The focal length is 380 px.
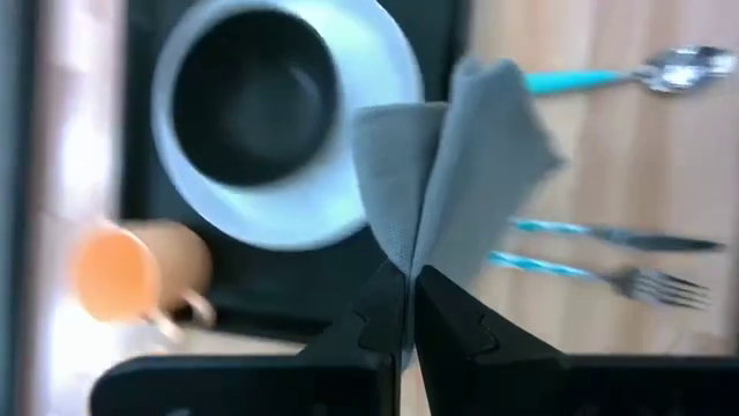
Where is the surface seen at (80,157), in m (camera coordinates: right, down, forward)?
(-0.331, -0.061, 0.418)

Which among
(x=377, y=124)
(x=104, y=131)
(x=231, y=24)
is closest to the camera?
(x=377, y=124)

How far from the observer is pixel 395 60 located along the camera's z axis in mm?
344

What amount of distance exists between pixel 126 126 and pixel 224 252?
0.168 m

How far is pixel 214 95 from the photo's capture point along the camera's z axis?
1.117 feet

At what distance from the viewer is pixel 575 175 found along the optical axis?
34.1 cm

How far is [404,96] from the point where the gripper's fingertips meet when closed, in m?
0.267

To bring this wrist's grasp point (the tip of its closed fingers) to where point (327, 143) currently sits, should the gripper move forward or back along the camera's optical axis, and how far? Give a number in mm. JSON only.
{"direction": "forward", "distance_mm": 255}

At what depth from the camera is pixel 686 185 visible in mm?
328

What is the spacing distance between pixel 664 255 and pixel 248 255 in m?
0.395

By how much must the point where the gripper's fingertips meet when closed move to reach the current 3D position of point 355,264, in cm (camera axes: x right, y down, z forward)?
(-2.8, 3.3, 26.2)

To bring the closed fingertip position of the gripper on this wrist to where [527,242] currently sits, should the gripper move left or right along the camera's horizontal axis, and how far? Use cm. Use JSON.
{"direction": "right", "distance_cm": 13.4}

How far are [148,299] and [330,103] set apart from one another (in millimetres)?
239

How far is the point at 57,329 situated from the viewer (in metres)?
0.429

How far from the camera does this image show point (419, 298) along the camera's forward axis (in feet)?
0.289

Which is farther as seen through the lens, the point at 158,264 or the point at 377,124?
the point at 158,264

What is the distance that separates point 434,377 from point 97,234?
1.154 feet

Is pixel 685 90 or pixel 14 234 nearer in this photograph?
pixel 685 90

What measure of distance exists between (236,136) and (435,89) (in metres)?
0.197

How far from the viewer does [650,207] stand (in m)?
0.332

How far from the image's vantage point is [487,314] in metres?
0.072

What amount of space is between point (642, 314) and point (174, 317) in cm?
45.1

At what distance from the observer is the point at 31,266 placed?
432mm

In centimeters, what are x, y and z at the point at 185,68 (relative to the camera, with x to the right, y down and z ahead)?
(-16.0, -12.2, 31.6)

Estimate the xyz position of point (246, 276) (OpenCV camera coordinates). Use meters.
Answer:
(-0.132, 0.068, 0.389)

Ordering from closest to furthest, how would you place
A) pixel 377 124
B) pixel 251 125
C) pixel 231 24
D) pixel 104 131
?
1. pixel 377 124
2. pixel 231 24
3. pixel 251 125
4. pixel 104 131
